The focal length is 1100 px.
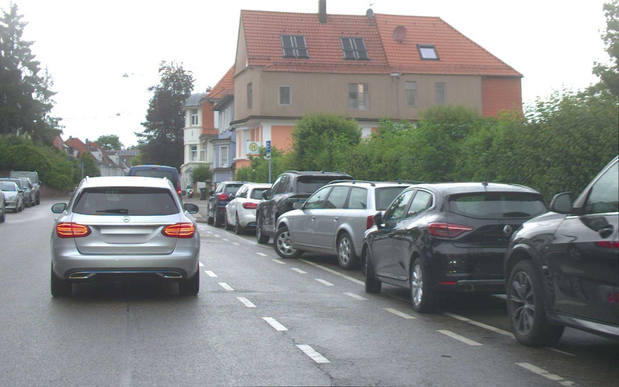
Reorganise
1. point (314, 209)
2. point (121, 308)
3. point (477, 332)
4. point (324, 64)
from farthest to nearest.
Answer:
point (324, 64)
point (314, 209)
point (121, 308)
point (477, 332)

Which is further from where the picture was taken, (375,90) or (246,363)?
(375,90)

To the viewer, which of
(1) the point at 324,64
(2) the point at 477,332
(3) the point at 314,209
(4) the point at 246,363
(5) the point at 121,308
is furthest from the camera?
(1) the point at 324,64

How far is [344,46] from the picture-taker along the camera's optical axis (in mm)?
72576

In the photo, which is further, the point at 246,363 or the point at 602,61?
the point at 602,61

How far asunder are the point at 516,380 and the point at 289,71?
63488mm

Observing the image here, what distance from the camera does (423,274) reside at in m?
12.3

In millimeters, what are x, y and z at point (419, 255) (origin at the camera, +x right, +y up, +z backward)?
(1254, -732, -12318)

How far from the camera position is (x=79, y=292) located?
42.4ft

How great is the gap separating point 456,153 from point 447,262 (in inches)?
522

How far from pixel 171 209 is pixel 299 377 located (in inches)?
196

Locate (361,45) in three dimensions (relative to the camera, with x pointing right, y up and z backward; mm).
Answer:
(3552, 9461, -73060)

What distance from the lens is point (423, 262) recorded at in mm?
12355

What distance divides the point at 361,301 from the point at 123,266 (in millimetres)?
2712

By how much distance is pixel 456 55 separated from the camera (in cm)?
7335

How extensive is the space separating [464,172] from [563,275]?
15.6 metres

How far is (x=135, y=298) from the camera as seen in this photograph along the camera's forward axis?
41.0 feet

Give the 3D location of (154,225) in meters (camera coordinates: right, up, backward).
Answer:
(-1.71, -0.40, -12.34)

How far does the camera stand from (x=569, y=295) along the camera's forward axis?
8.81 meters

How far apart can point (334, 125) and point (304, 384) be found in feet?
107

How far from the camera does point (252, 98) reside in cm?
7850

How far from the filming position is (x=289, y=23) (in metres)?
73.6
